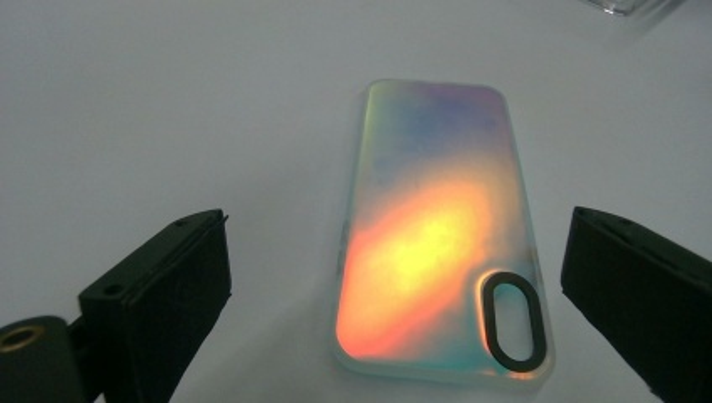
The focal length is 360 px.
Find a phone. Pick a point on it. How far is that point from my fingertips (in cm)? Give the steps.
Where the fingertips would meet: pixel (389, 222), depth ≈ 11.2 cm
Phone: pixel (439, 264), depth ≈ 14.2 cm
Forward = object depth − fingertip depth = 14.2 − 11.2 = 3.0 cm
Right of the fingertips ≈ 2.2 cm
Down from the fingertips ≈ 1.8 cm
Distance = √(forward² + right² + down²) = √(3.0² + 2.2² + 1.8²) = 4.1 cm
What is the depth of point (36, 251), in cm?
14.3
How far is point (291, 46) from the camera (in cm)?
23.0
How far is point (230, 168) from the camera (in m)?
0.17
